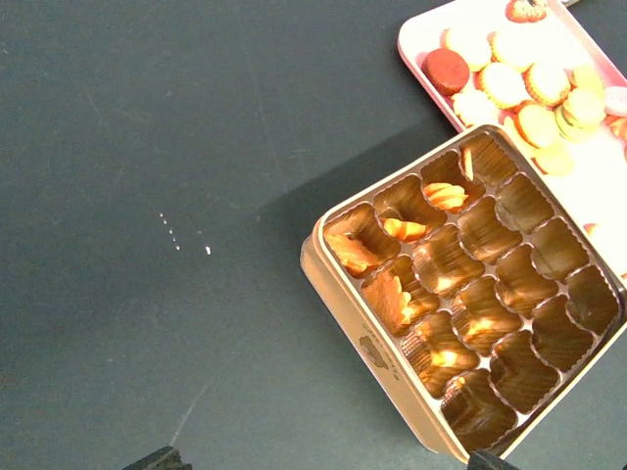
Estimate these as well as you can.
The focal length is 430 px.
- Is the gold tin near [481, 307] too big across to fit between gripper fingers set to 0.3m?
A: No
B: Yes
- A: No
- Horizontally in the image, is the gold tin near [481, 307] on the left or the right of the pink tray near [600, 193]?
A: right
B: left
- B: left
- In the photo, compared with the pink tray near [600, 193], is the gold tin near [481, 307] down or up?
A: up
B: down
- B: down
